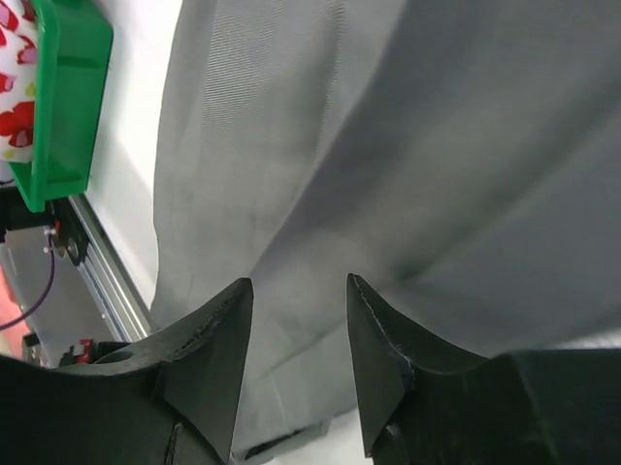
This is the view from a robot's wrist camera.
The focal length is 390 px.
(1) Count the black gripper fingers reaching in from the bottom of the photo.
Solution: two
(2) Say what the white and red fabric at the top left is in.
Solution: a green plastic tray
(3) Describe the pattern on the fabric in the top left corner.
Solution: red floral print on white
(4) Which one's further back, the grey skirt @ (388,145) or pixel (115,378)?
Solution: the grey skirt @ (388,145)
